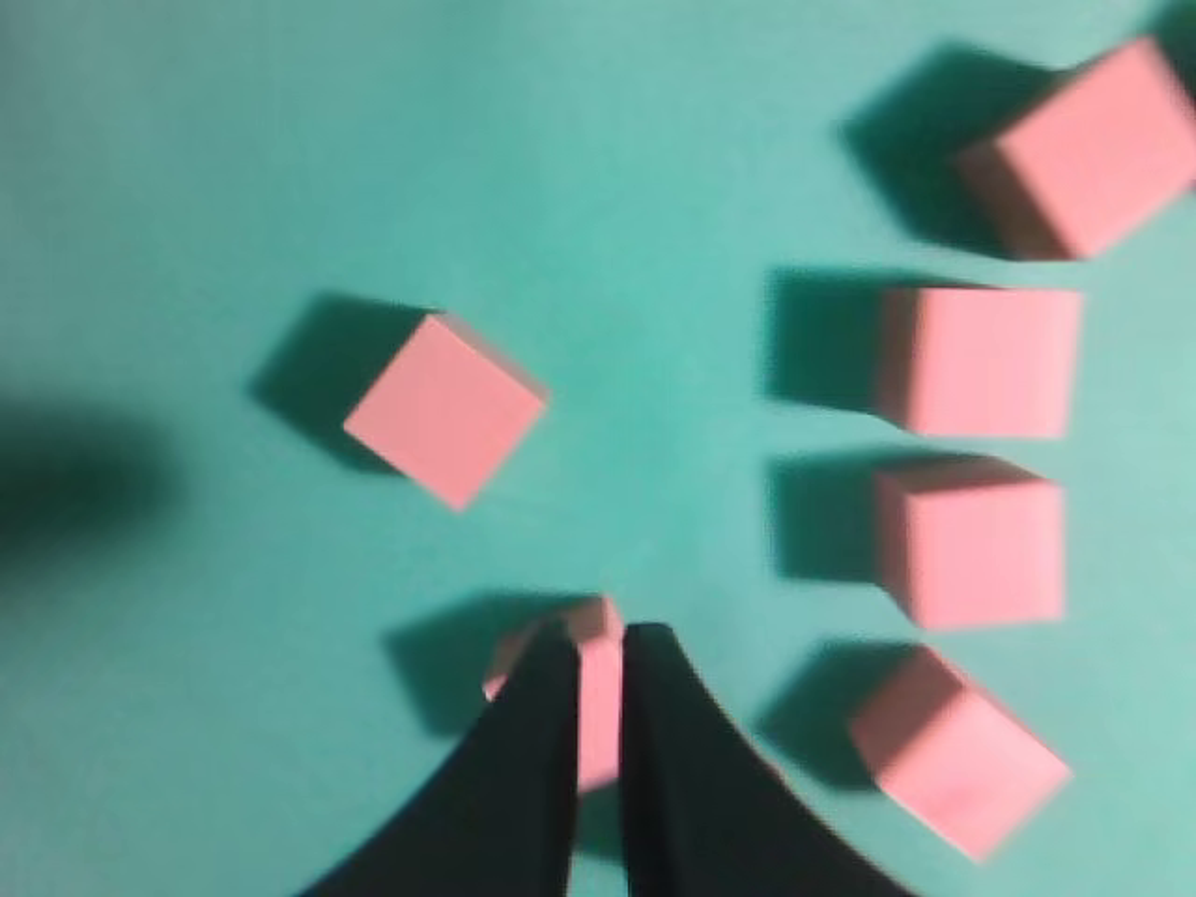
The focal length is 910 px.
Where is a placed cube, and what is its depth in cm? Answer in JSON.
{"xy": [978, 359], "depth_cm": 18.8}
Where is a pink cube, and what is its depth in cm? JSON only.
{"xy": [451, 406], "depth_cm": 19.5}
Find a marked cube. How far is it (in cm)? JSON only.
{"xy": [595, 626], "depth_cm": 21.2}
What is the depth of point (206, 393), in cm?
22.0
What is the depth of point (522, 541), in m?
0.226
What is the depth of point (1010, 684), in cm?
23.6
